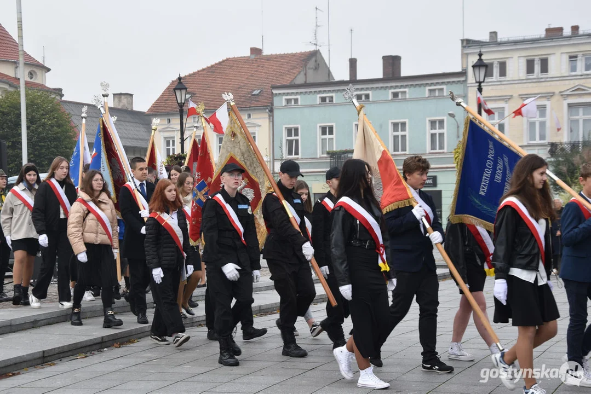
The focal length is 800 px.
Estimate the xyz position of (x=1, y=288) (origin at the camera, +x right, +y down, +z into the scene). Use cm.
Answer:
(-440, 136, 1193)

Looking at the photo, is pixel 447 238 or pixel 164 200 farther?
pixel 164 200

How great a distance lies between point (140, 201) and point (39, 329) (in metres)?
1.97

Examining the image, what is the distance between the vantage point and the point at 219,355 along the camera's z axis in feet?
26.1

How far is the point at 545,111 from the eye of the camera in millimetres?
42000

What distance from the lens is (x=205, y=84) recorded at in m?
53.6

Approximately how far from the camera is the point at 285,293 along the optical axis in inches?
323

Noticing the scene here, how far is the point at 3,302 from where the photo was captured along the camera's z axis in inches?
459

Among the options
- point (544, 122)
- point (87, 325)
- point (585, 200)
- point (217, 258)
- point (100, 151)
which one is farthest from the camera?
point (544, 122)

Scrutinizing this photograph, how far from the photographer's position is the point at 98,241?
31.7 ft

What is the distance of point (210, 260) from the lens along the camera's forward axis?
7910mm

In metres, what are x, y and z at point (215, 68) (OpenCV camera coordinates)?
(-5.53, -8.88, 55.16)

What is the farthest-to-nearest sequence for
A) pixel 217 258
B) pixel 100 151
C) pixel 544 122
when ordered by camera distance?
pixel 544 122 → pixel 100 151 → pixel 217 258

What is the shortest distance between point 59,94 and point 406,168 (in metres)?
58.8

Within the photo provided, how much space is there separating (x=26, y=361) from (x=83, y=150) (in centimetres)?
582

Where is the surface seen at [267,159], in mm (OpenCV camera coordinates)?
(-1591, -2137, 45438)

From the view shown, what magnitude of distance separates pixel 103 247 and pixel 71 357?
5.19ft

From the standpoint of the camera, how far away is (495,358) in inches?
246

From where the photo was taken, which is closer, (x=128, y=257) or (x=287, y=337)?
(x=287, y=337)

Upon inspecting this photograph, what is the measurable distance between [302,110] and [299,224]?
37477 millimetres

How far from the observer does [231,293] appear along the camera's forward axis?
8109mm

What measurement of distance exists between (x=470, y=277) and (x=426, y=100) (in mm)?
36021

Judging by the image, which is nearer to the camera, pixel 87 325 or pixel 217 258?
pixel 217 258
